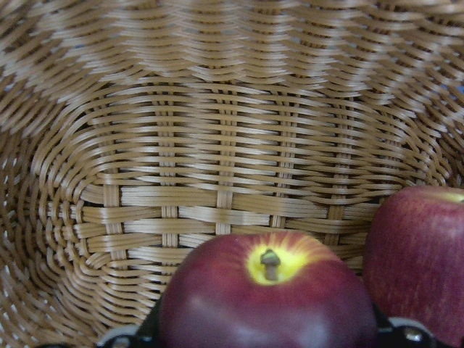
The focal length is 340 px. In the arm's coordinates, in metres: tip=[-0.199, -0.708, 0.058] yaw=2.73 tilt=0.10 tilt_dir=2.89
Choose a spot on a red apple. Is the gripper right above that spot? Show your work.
Red apple: at (270, 290)
Where the gripper would land: (246, 263)
Gap right in the image ≈ -0.004 m
Gap up in the image ≈ 0.024 m (measured parallel to the ground, though from here the point appears below the landing spot)
Image right, in the arm's axes = (cos(yaw), sin(yaw)) = (cos(2.73), sin(2.73)) = (-0.916, 0.400)
Image up, in the arm's axes = (-sin(yaw), cos(yaw)) = (-0.400, -0.916)
Move = gap right × image right + gap up × image up = -0.004 × (-0.916, 0.400) + 0.024 × (-0.400, -0.916) = (-0.006, -0.024) m
Target = tip + move = (-0.199, -0.708) + (-0.006, -0.024) = (-0.205, -0.732) m
Length of the move = √((-0.006)² + (-0.024)²) = 0.025 m
Lined up (within 0.02 m)? 0.025 ≥ 0.02, so no
